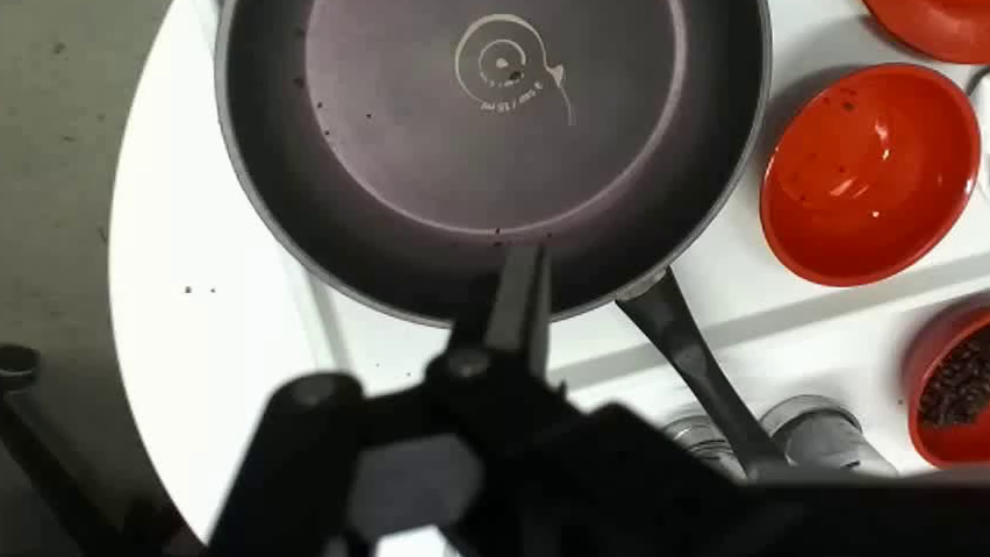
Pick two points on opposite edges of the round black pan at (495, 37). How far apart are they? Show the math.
Actual size: about 31.0 cm
Edge pixels: (225, 138), (758, 127)
Size in the image = sqrt((758 - 225)^2 + (138 - 127)^2) = 533 px
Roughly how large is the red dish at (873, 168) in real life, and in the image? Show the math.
Actual size: about 16.6 cm
Edge pixels: (783, 261), (958, 87)
Size in the image = sqrt((958 - 783)^2 + (261 - 87)^2) = 247 px
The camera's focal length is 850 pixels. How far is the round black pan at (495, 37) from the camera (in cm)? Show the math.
Depth = focal length * actual size / size in the image = 850 * 31.0 / 533 = 49.4 cm
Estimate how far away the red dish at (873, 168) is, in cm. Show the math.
Depth = focal length * actual size / size in the image = 850 * 16.6 / 247 = 57.1 cm
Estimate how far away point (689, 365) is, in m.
0.576
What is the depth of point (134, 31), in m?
1.204
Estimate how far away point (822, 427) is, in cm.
69.9
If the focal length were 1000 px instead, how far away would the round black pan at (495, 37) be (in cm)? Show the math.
Depth = focal length * actual size / size in the image = 1000 * 31.0 / 533 = 58.2 cm
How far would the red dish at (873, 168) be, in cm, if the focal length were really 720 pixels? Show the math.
Depth = focal length * actual size / size in the image = 720 * 16.6 / 247 = 48.4 cm
